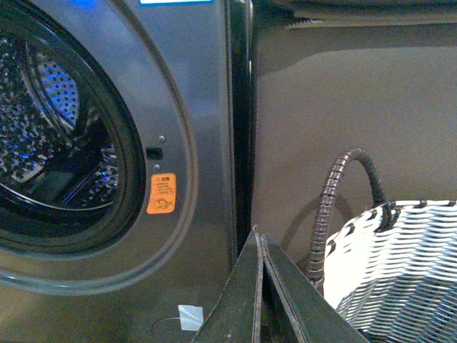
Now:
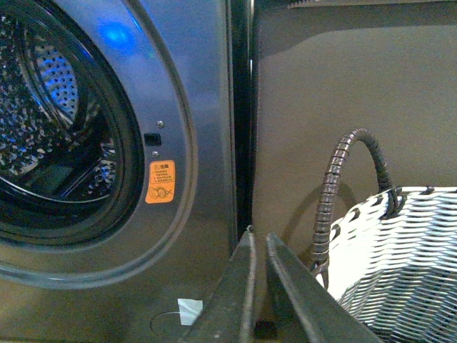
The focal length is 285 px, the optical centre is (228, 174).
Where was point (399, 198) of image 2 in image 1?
[393, 212]
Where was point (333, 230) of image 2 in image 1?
[329, 245]
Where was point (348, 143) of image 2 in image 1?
[343, 163]
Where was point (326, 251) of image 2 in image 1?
[322, 267]
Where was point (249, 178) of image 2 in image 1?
[248, 188]
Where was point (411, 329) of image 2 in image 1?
[406, 335]
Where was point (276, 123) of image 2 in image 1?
[275, 137]
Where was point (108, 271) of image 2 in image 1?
[109, 279]
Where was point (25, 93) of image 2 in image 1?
[26, 100]
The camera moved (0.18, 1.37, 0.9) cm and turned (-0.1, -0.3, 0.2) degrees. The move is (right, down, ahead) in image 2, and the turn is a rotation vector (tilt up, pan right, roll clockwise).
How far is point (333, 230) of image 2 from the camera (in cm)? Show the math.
Same point in image 1: (329, 245)
Lens distortion: small
Corrected for the turn = (329, 245) rotated by (0.1, 0.3, -0.2) degrees = (331, 244)
Shift in y = 244 − 230 = 14 px
Pixels from centre = 244 − 174 = 70 px
Depth = (focal length × move down − pixels from centre × move ahead) ÷ shift = (285 × 1.37 − 70 × 0.9) ÷ 14 = (390.45 − 63) ÷ 14 = 327.45 ÷ 14 = 23.4 cm
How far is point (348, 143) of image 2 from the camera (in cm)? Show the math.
Same point in image 1: (343, 163)
Lens distortion: small
Corrected for the turn = (343, 163) rotated by (0.1, 0.3, -0.2) degrees = (345, 162)
Shift in y = 162 − 143 = 19 px
Pixels from centre = 162 − 174 = -12 px
Depth = (focal length × move down − pixels from centre × move ahead) ÷ shift = (285 × 1.37 − (-12) × 0.9) ÷ 19 = (390.45 − (-10.8)) ÷ 19 = 401.25 ÷ 19 = 21.1 cm
